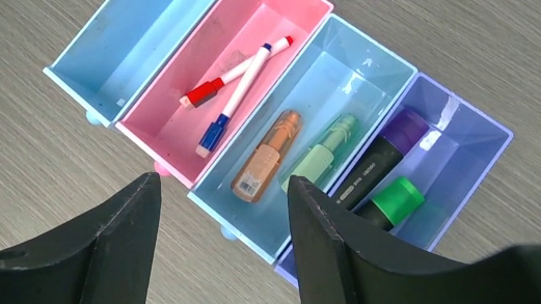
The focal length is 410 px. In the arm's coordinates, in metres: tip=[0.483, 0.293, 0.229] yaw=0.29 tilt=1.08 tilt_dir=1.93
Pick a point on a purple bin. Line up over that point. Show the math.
Purple bin: at (453, 158)
Spot straight below the gripper: (253, 203)
Offset right in the picture: about 0.162 m
Offset up in the picture: about 0.037 m
Picture right, in the arm's axes = (cos(yaw), sin(yaw)) = (cos(0.29), sin(0.29)) = (0.958, 0.286)
Picture up, in the arm's axes = (-sin(yaw), cos(yaw)) = (-0.286, 0.958)
Move = offset right * picture right + offset up * picture up = 0.162 * (0.958, 0.286) + 0.037 * (-0.286, 0.958) = (0.145, 0.082) m
New position = tip + move = (0.483, 0.293) + (0.145, 0.082) = (0.628, 0.375) m
Length of the move = sqrt(0.145^2 + 0.082^2) = 0.167 m
Lined up before moving (within 0.02 m)? 0.167 >= 0.02, so no
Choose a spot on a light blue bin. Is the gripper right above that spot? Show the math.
Light blue bin: at (345, 73)
Spot straight below the gripper: (253, 203)
Offset right in the picture: about 0.079 m
Offset up in the picture: about 0.112 m
Picture right, in the arm's axes = (cos(yaw), sin(yaw)) = (cos(0.29), sin(0.29)) = (0.958, 0.286)
Picture up, in the arm's axes = (-sin(yaw), cos(yaw)) = (-0.286, 0.958)
Move = offset right * picture right + offset up * picture up = 0.079 * (0.958, 0.286) + 0.112 * (-0.286, 0.958) = (0.044, 0.130) m
New position = tip + move = (0.483, 0.293) + (0.044, 0.130) = (0.527, 0.423) m
Length of the move = sqrt(0.044^2 + 0.130^2) = 0.137 m
Lined up (within 0.02 m)? 0.137 >= 0.02, so no
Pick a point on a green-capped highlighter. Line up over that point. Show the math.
Green-capped highlighter: at (313, 166)
Spot straight below the gripper: (253, 203)
Offset right in the picture: about 0.049 m
Offset up in the picture: about 0.030 m
Picture right, in the arm's axes = (cos(yaw), sin(yaw)) = (cos(0.29), sin(0.29)) = (0.958, 0.286)
Picture up, in the arm's axes = (-sin(yaw), cos(yaw)) = (-0.286, 0.958)
Move = offset right * picture right + offset up * picture up = 0.049 * (0.958, 0.286) + 0.030 * (-0.286, 0.958) = (0.038, 0.043) m
New position = tip + move = (0.483, 0.293) + (0.038, 0.043) = (0.521, 0.336) m
Length of the move = sqrt(0.038^2 + 0.043^2) = 0.057 m
Lined up before moving (within 0.02 m)? 0.057 >= 0.02, so no
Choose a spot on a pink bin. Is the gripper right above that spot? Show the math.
Pink bin: at (266, 5)
Spot straight below the gripper: (253, 203)
Offset right in the picture: about 0.012 m
Offset up in the picture: about 0.178 m
Picture right, in the arm's axes = (cos(yaw), sin(yaw)) = (cos(0.29), sin(0.29)) = (0.958, 0.286)
Picture up, in the arm's axes = (-sin(yaw), cos(yaw)) = (-0.286, 0.958)
Move = offset right * picture right + offset up * picture up = 0.012 * (0.958, 0.286) + 0.178 * (-0.286, 0.958) = (-0.039, 0.174) m
New position = tip + move = (0.483, 0.293) + (-0.039, 0.174) = (0.444, 0.467) m
Length of the move = sqrt((-0.039)^2 + 0.174^2) = 0.178 m
Lined up (within 0.02 m)? 0.178 >= 0.02, so no
